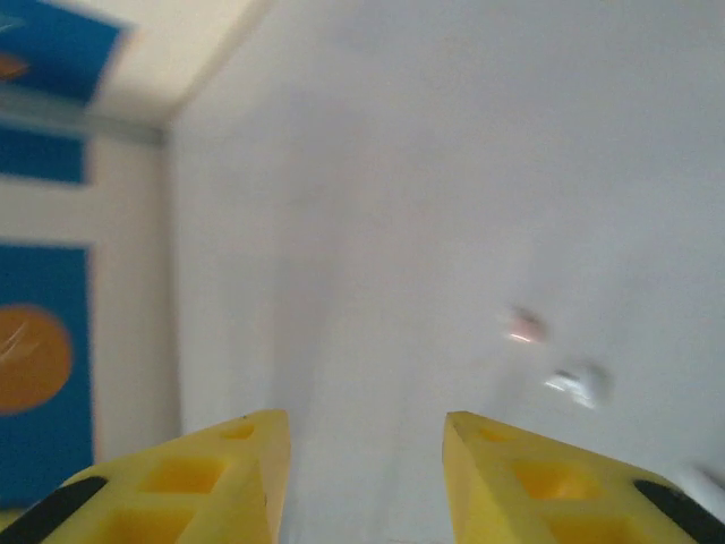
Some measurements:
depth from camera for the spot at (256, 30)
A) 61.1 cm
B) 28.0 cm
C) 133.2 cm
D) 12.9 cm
A) 61.1 cm
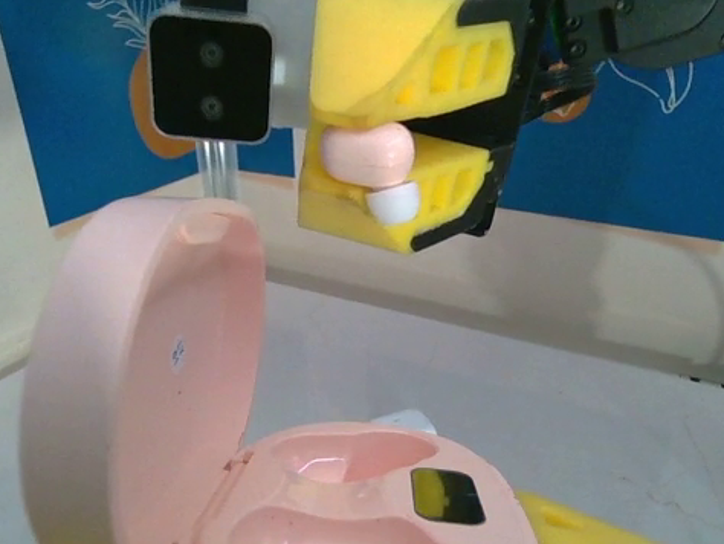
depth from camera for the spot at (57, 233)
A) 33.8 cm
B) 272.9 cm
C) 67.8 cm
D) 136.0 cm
C) 67.8 cm
